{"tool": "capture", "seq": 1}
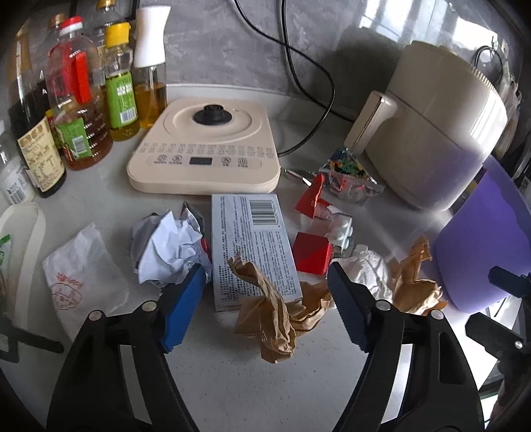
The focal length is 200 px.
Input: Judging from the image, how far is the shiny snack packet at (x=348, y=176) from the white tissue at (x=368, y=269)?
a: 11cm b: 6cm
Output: a
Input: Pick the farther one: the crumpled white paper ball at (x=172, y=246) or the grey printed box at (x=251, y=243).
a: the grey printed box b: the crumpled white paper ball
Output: a
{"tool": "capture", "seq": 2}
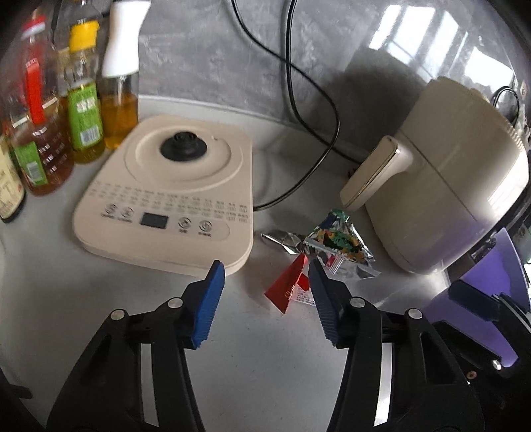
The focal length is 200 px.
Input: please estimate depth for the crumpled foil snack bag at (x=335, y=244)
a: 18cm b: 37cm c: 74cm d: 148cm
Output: a
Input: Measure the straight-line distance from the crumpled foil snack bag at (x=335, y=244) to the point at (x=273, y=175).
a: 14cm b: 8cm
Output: a
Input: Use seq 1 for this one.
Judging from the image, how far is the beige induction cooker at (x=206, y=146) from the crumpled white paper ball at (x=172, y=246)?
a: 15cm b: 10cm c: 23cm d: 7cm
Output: a
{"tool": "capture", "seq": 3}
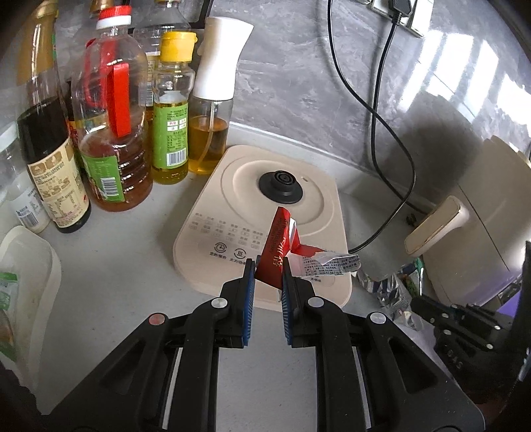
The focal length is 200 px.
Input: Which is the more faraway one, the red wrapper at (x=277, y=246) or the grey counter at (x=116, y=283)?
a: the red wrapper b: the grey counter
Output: b
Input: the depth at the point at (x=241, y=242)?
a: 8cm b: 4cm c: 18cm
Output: c
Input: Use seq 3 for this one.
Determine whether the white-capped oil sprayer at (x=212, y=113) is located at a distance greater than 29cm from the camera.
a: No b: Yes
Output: a
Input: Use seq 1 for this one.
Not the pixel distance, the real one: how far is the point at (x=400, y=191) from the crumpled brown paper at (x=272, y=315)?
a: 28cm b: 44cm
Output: a
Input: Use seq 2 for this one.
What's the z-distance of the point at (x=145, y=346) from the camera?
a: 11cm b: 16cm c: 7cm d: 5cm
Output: a
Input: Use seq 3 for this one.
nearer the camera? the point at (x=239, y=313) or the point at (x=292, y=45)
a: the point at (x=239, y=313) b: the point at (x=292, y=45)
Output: a
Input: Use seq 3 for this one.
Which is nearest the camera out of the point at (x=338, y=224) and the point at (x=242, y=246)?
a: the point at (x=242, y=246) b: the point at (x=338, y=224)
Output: a
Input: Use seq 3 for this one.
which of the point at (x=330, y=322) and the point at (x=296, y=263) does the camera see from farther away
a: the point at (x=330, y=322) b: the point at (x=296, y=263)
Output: b
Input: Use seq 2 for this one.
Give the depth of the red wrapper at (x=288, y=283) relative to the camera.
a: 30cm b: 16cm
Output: b
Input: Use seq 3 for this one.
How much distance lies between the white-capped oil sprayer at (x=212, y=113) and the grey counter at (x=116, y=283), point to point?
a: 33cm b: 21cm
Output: b
